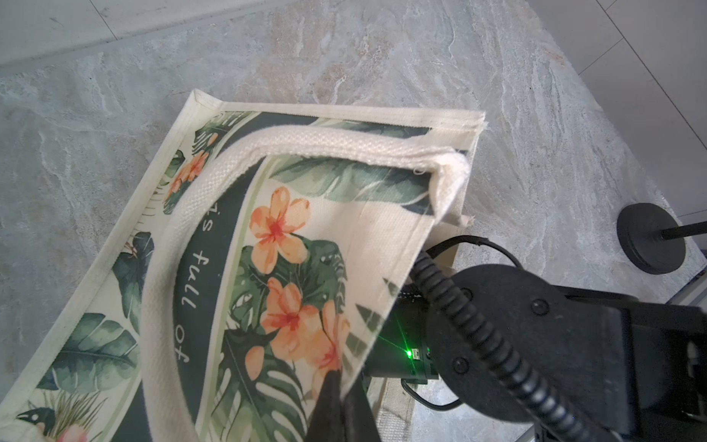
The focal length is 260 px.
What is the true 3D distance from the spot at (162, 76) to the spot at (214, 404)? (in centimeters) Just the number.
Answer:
40.6
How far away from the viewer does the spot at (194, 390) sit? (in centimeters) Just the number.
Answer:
12.6
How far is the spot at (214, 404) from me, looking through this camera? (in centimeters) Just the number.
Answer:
11.8
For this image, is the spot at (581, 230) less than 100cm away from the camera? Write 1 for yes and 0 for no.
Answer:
1
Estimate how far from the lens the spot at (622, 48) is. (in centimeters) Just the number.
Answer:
54.1
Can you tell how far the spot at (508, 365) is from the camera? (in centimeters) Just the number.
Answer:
9.2
